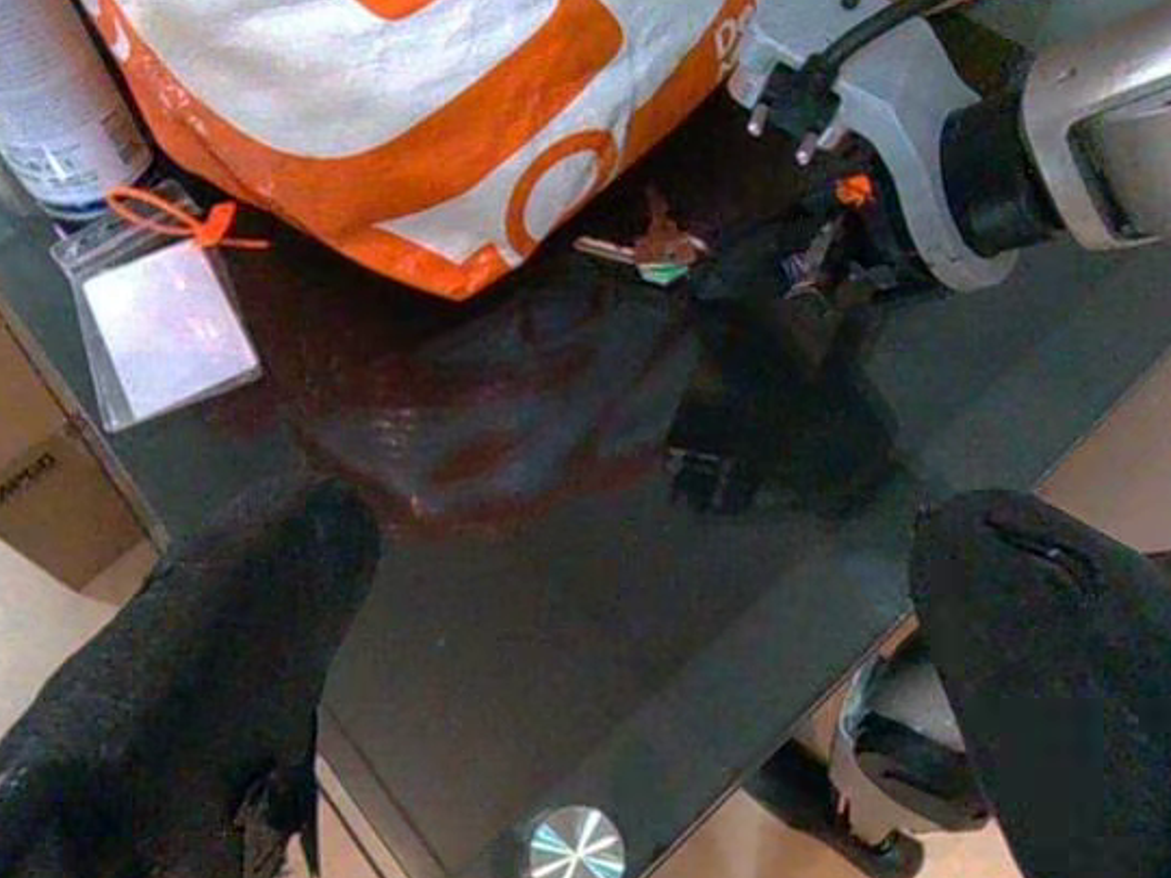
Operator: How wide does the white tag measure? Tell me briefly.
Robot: Just about 5.1 cm.
